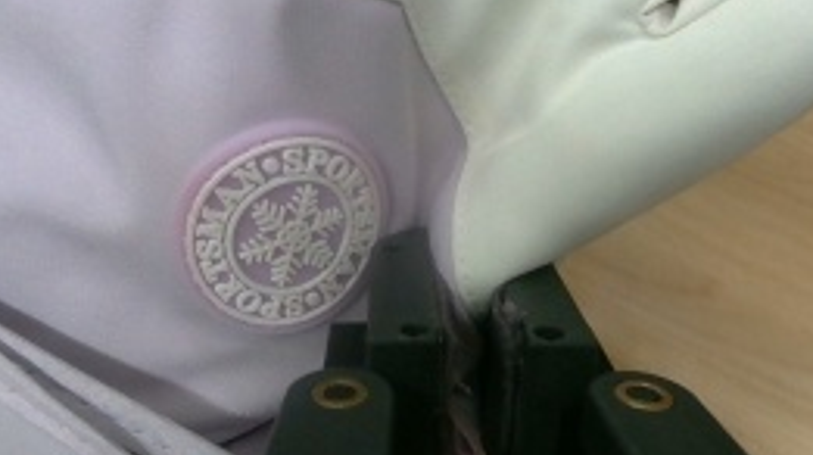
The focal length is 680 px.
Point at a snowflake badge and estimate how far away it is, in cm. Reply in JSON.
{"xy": [288, 232], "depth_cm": 8.7}
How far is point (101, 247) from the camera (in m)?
0.081
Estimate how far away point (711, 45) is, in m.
0.082
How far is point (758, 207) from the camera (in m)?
0.232
